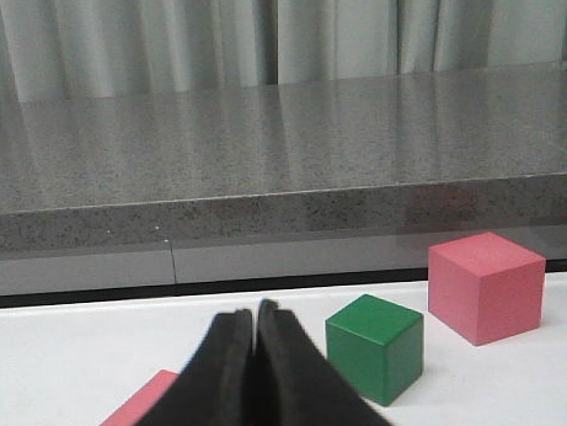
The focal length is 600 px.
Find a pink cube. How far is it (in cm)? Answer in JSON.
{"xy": [486, 289], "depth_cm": 44.6}
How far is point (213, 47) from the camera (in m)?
1.193
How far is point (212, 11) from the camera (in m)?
1.170
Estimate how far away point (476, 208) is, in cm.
53.2
